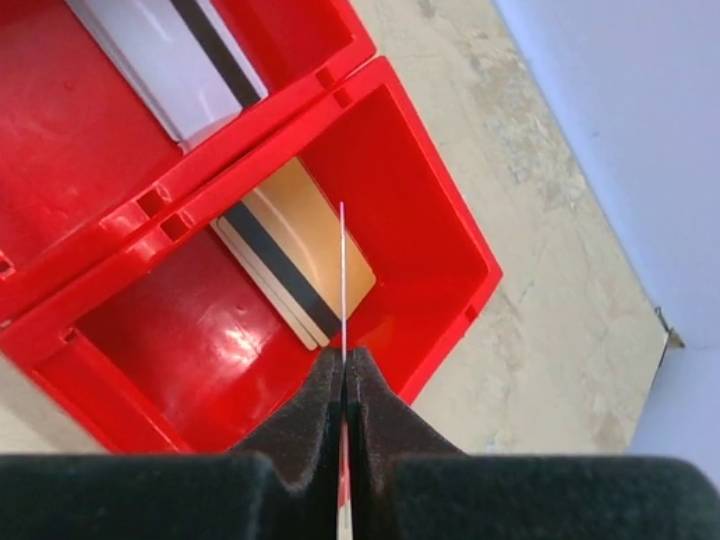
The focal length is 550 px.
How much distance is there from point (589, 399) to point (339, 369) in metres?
0.393

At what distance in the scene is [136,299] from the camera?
232 mm

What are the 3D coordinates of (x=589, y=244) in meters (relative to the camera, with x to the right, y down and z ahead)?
(0.198, -0.021, 0.478)

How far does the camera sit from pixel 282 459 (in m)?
0.074

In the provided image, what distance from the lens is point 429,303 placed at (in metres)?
0.270

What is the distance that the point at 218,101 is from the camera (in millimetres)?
258

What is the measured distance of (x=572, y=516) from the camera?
3.2 centimetres

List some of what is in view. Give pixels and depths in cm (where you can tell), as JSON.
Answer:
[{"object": "thin card", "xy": [342, 278]}, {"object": "orange card", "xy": [299, 257], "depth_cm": 28.1}, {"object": "white striped card", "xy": [158, 27], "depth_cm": 24.4}]

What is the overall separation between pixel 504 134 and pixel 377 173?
0.626ft

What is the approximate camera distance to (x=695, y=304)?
546 millimetres

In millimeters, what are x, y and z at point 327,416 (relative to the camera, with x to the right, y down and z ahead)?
(-6, 25, 93)

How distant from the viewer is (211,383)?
24.9cm

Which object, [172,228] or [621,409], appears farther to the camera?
[621,409]

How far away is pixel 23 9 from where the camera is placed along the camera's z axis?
0.717 ft

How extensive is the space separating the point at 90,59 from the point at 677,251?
0.507m

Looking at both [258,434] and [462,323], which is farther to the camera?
[462,323]

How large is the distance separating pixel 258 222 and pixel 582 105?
13.20 inches

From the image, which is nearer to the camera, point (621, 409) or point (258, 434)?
point (258, 434)
